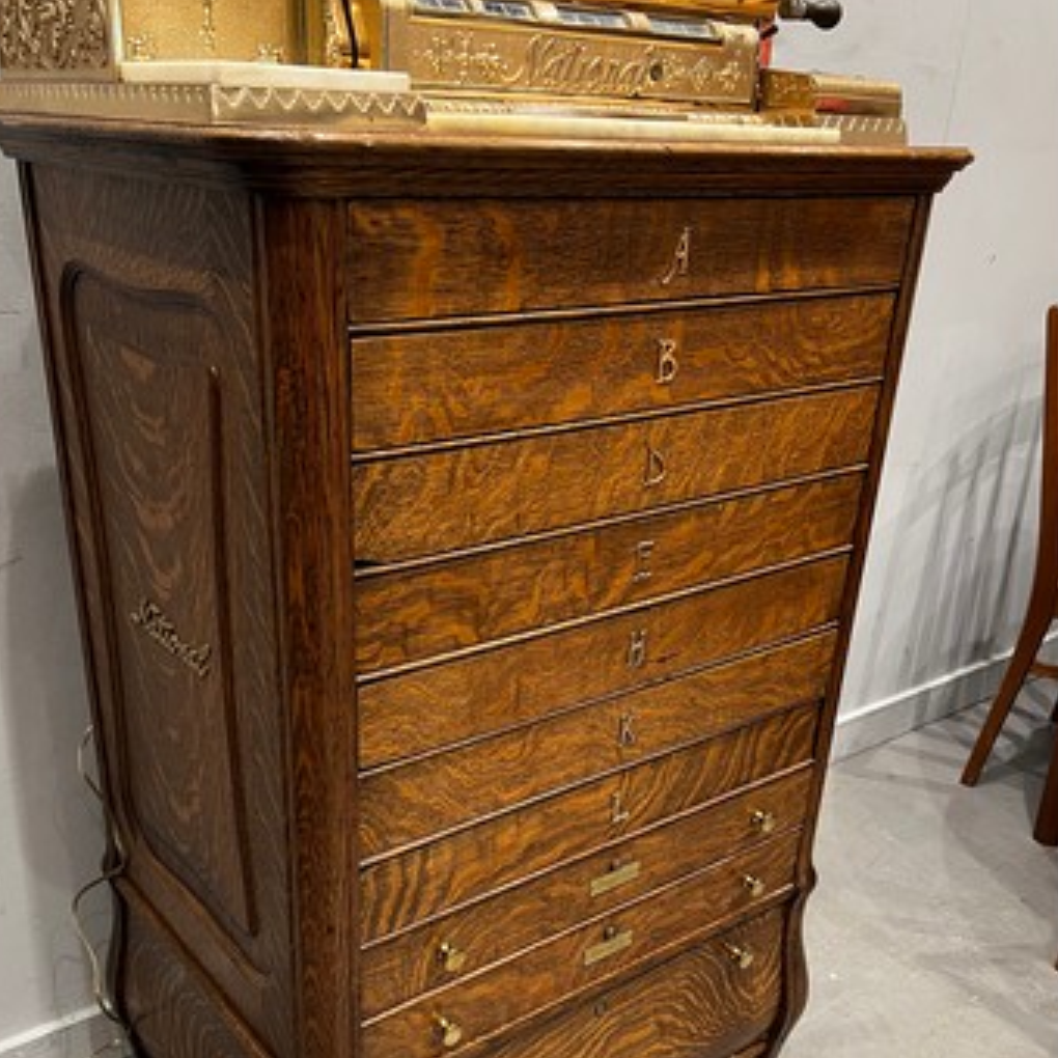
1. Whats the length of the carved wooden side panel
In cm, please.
71 cm
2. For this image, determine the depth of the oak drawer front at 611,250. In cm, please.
139 cm
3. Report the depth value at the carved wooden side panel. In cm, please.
151 cm
